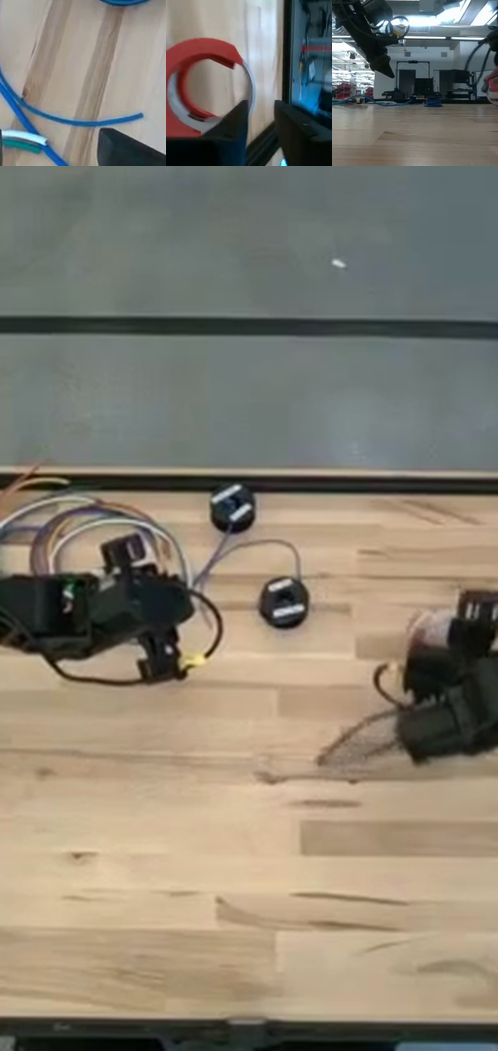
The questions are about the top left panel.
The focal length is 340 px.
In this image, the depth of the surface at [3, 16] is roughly 11in.
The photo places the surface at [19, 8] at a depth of 11in.
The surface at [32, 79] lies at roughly 10in from the camera.
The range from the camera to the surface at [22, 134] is 9in.
